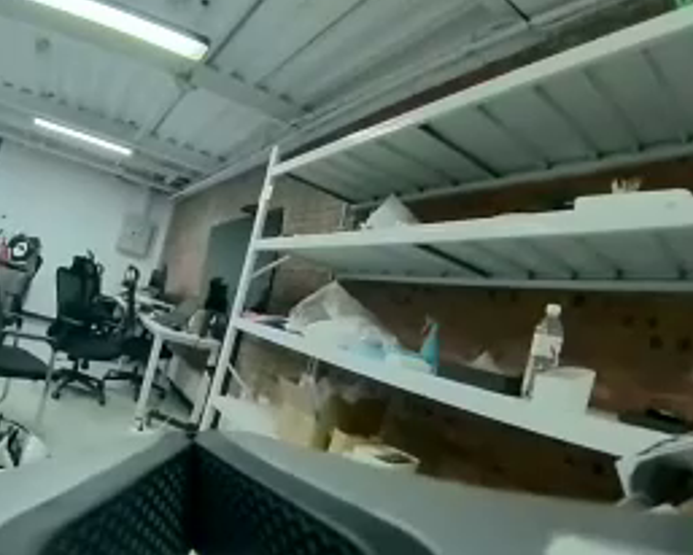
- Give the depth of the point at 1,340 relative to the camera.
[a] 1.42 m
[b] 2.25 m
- a
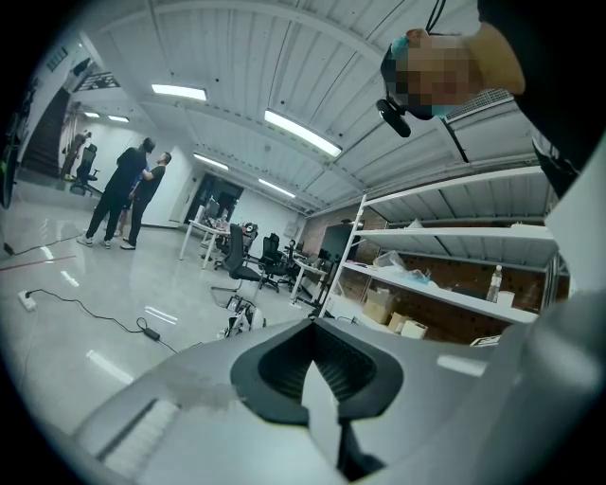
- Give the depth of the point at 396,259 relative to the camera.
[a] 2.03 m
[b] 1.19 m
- b
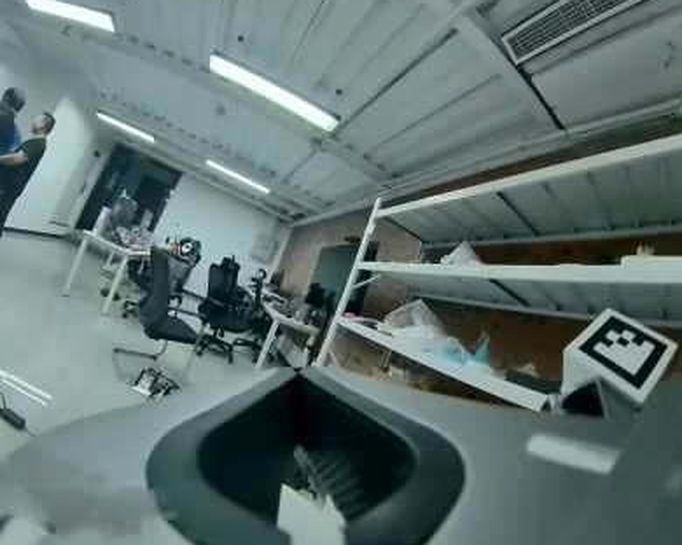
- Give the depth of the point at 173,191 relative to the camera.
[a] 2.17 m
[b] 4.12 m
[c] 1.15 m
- b
